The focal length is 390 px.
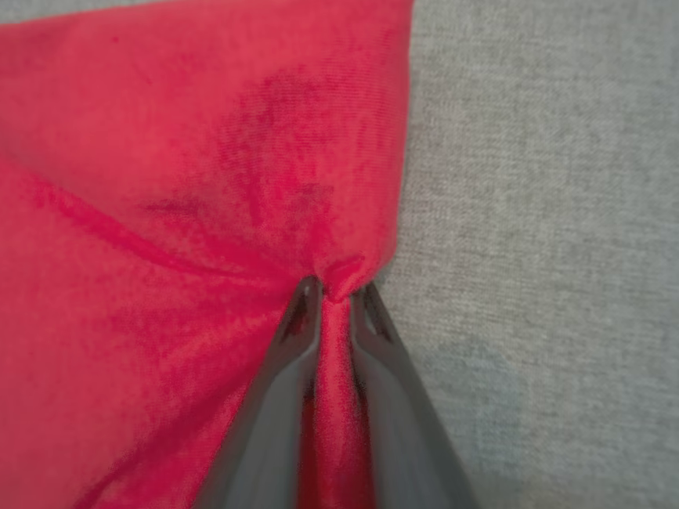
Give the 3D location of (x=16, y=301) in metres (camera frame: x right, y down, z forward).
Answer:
(-0.089, 0.013, 0.100)

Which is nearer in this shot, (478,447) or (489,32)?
(478,447)

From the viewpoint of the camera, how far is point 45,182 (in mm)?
104

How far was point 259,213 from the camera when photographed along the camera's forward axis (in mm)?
98

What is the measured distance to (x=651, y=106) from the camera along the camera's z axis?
0.339ft

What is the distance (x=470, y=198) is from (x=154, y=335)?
0.088 meters

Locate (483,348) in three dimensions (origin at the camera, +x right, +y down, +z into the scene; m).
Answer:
(0.034, 0.022, 0.093)

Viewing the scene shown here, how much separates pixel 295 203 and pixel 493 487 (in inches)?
3.17

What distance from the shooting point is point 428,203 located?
100 mm

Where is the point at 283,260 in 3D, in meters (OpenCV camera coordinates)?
(-0.014, 0.002, 0.097)

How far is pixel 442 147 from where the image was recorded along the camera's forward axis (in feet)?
0.339

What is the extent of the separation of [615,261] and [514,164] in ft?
0.111

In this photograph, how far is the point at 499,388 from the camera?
9.2cm

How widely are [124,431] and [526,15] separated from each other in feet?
0.509

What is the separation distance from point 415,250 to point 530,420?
0.155ft

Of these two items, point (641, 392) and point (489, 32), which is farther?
point (489, 32)

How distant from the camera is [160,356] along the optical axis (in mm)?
96

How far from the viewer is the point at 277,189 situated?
0.312 feet

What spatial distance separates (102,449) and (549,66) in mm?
153

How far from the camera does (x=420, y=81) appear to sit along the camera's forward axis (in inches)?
4.25
